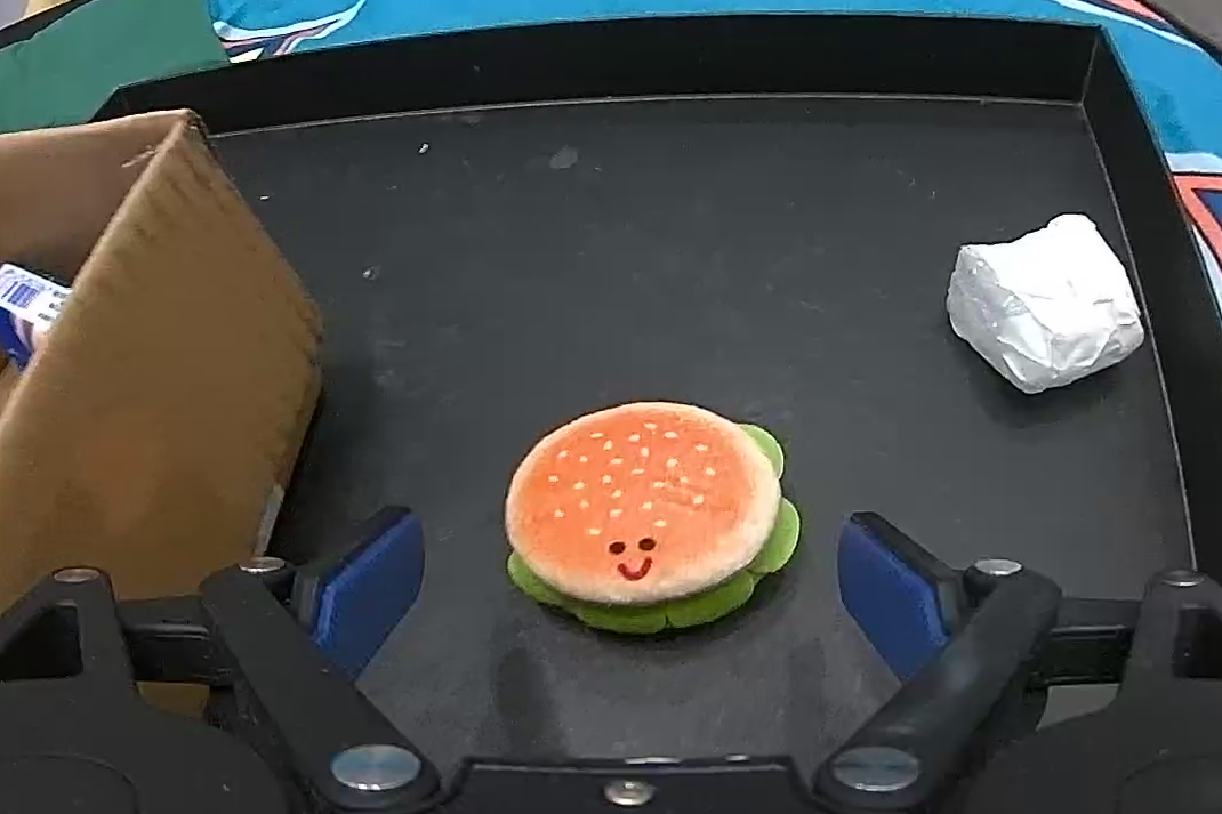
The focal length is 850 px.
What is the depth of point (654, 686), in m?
0.176
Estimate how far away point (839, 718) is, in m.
0.166
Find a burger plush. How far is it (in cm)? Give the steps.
Position in the image: (645, 514)
Opposite edges: (506, 518), (798, 518)
Size in the image = 798 - 506 = 292 px
Actual size ≈ 6.4 cm
Depth = focal length * actual size / size in the image = 850 * 6.4 / 292 = 18.6 cm
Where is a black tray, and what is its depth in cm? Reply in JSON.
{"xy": [1165, 203], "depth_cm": 20.8}
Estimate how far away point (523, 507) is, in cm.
18.0
